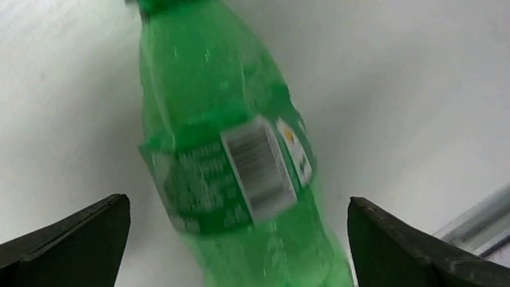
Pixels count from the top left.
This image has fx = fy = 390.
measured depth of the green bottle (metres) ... 0.11
